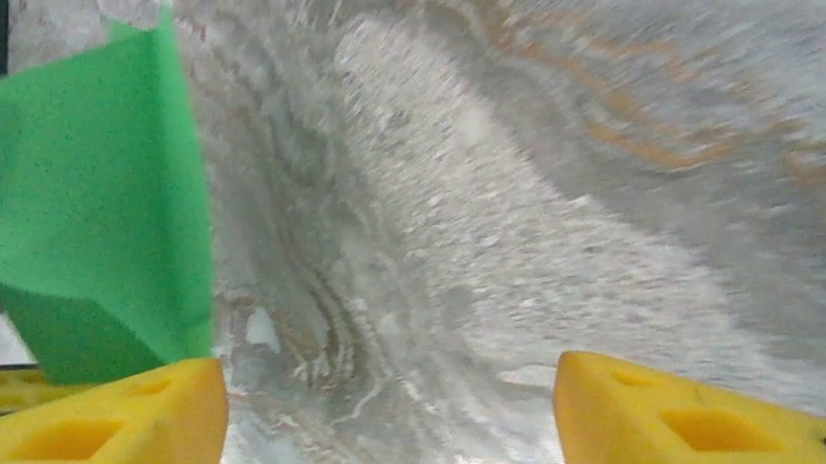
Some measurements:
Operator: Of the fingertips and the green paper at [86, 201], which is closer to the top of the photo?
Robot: The green paper at [86, 201]
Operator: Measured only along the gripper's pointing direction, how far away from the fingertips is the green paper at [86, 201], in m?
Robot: 0.079 m
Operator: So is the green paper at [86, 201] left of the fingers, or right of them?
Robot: Left
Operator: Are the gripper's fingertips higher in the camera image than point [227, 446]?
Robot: Yes
